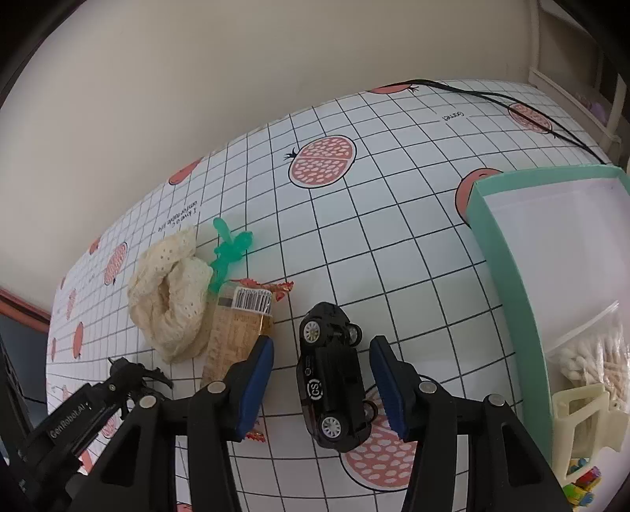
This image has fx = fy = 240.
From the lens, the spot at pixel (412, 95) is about 19.9 cm away.
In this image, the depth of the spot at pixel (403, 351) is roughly 11.8 cm.
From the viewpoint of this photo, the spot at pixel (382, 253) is 14.3 cm away.
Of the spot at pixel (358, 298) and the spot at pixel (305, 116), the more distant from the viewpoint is the spot at pixel (305, 116).
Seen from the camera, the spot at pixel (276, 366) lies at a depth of 13.5 cm.
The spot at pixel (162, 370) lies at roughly 15.8 cm from the camera.
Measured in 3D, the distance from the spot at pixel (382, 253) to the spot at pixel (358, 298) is 3.1 cm.
